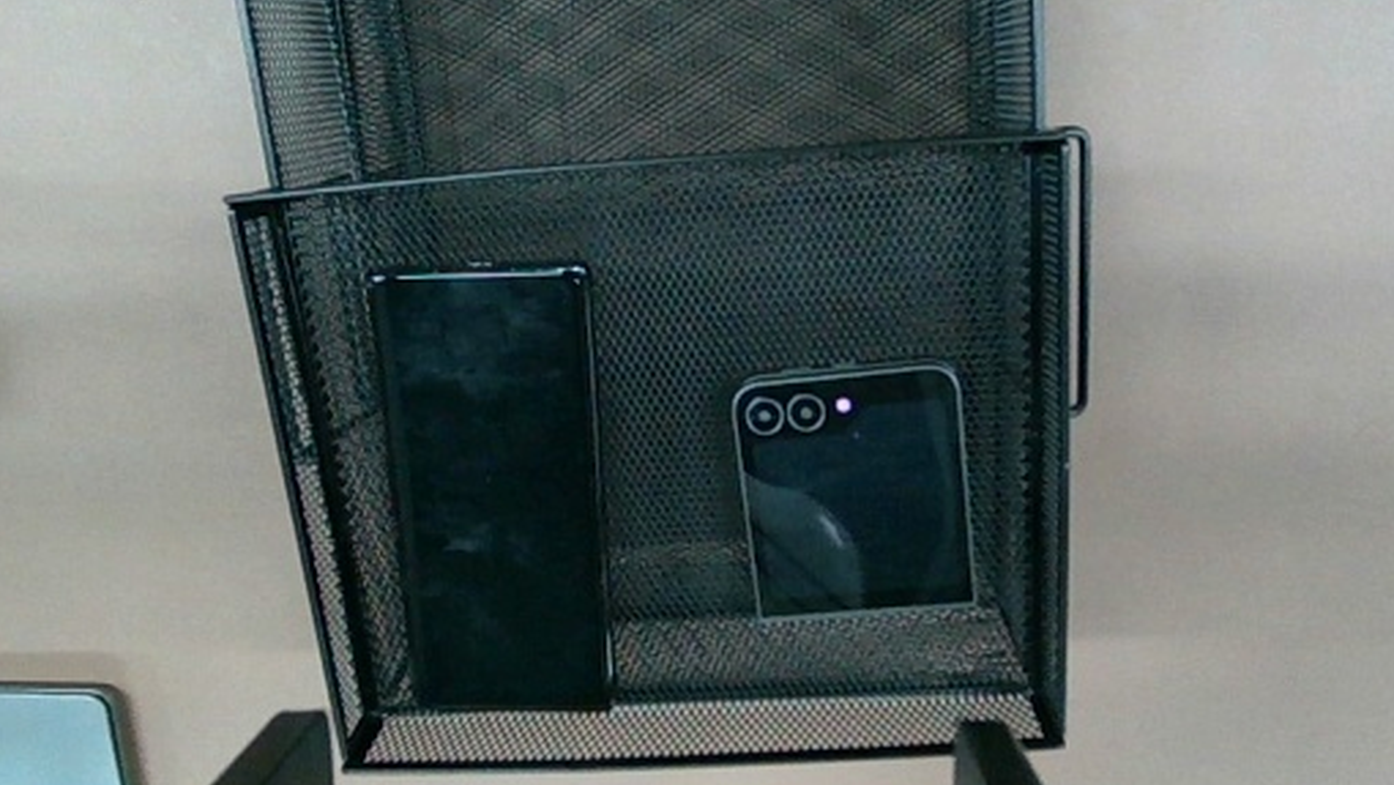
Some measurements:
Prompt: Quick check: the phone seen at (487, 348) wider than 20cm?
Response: nope

